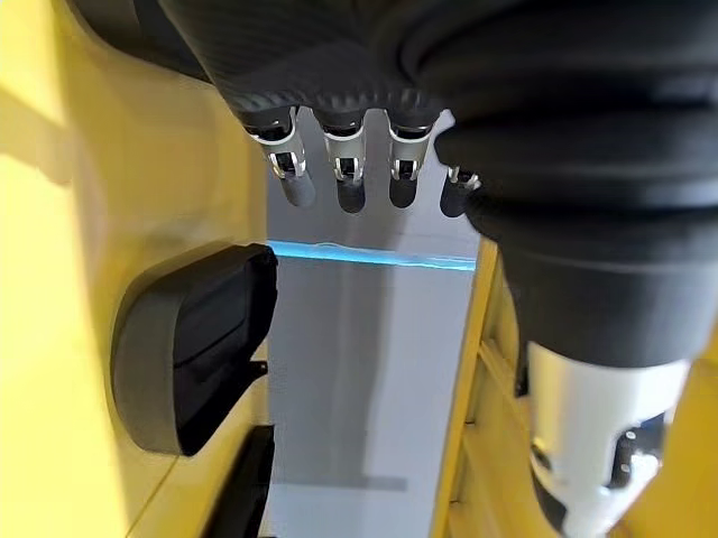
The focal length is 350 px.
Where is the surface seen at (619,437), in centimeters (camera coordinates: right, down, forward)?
(4.3, 2.5, 6.0)

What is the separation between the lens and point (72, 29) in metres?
0.15

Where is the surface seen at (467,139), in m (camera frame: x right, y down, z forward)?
(0.017, -0.026, 0.060)

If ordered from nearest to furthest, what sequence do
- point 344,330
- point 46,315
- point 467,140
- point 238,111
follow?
point 467,140 → point 238,111 → point 46,315 → point 344,330

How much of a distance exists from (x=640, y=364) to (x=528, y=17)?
0.05m

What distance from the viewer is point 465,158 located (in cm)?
6.2

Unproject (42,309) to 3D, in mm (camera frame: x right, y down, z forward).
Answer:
(-140, 9, 151)

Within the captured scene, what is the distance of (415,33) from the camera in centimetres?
5.3

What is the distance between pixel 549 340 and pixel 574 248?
0.02 meters

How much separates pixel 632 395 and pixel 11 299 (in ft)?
0.65

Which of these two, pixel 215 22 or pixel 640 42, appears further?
pixel 215 22

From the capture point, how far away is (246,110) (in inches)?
3.74

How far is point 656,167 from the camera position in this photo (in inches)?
1.74

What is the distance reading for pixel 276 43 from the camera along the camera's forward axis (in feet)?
0.23

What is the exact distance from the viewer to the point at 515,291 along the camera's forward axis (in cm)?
6.5

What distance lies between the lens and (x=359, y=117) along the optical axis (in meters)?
0.14

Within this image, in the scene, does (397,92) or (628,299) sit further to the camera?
(397,92)

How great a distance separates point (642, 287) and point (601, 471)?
3.6 centimetres

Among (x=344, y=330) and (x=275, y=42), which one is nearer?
(x=275, y=42)

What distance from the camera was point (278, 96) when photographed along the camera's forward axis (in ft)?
0.28

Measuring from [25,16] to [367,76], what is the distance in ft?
0.48

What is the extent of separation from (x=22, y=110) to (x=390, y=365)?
2.358 feet

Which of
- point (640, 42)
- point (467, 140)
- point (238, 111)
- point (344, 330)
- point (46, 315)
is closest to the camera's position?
point (640, 42)
